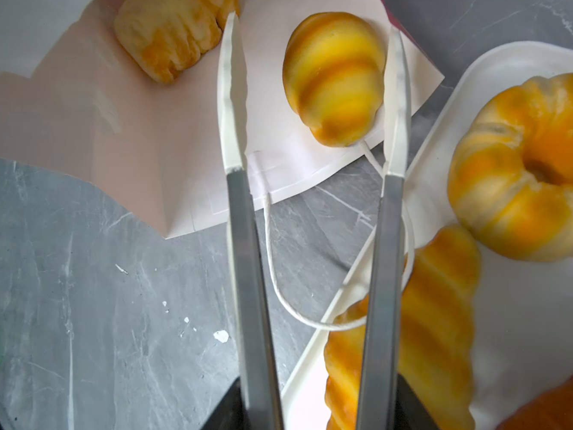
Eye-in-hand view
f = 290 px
To bring the round bun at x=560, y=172 and the gripper together by moving only the round bun, which way should it go in the camera view: left or right? Answer: left
Would the round bun have to move leftward in the picture to reach its centre? Answer: yes
